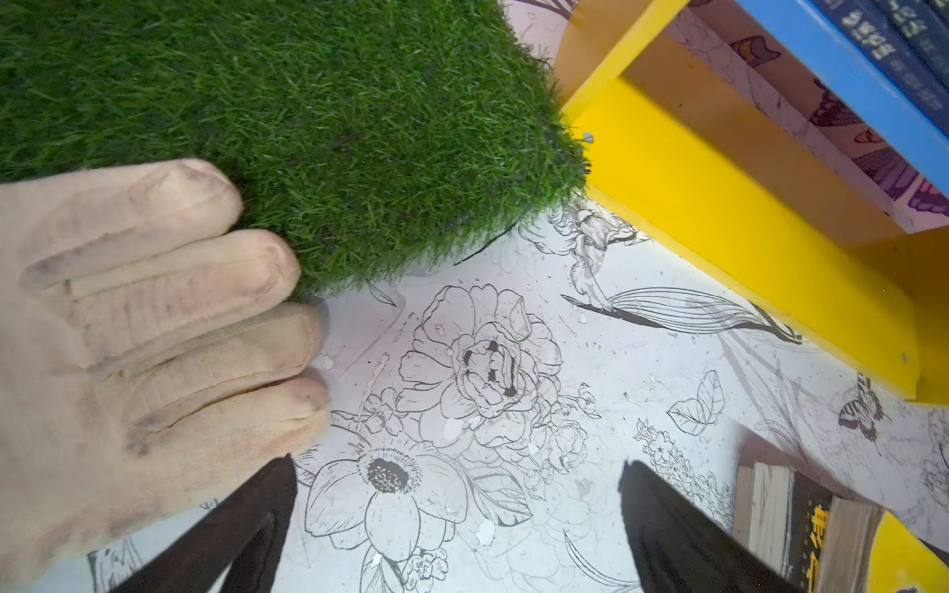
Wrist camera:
Sideways and up-down adjustment to point the claw at the beige glove located at (128, 334)?
[A] 12.9 cm left; 1.3 cm up [B] 12.9 cm right; 1.3 cm up
-> A
Forward distance along the gripper's axis, fingertips to the beige glove located at (128, 334)?
[A] 5.1 cm [B] 12.7 cm [C] 8.1 cm
-> A
